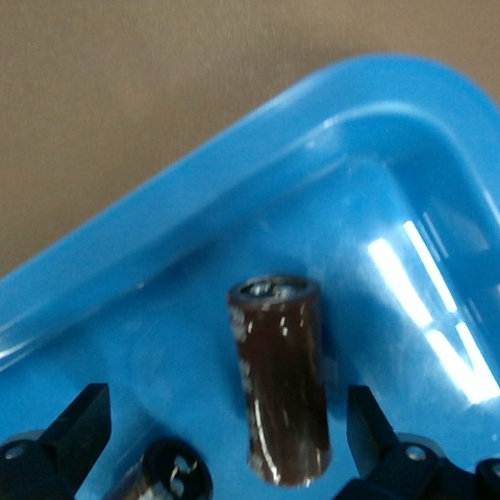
Operator: Is the strip of image to the left of the blue tray near (379, 181) narrower than the strip to its right?
Robot: no
Operator: When the blue tray near (379, 181) is dragged toward the photo's centre, which side of it leads, left or right?
Robot: left
